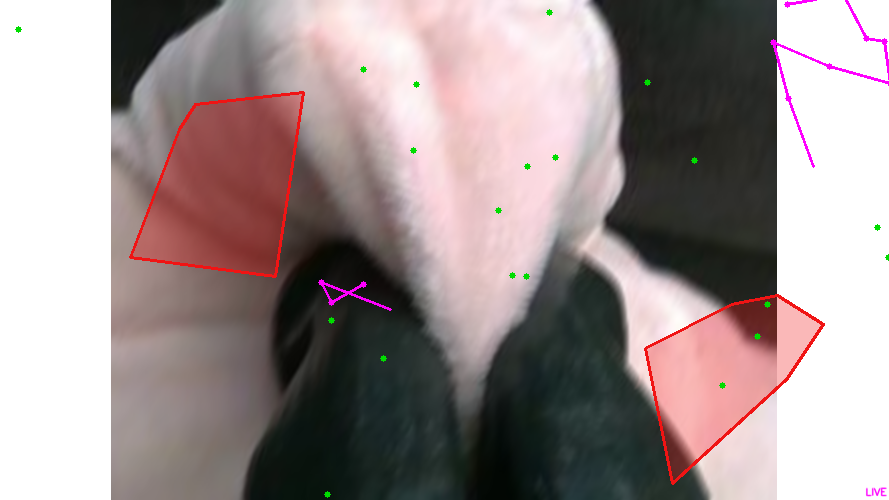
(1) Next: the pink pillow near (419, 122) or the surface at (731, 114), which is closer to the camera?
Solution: the pink pillow near (419, 122)
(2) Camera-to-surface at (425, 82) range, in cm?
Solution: 7.6 cm
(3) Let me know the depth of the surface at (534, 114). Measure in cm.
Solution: 7.7 cm
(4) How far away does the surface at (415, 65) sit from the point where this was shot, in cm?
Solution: 7.6 cm
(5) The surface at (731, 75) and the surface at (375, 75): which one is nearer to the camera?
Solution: the surface at (375, 75)
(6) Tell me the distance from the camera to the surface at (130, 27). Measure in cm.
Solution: 28.8 cm
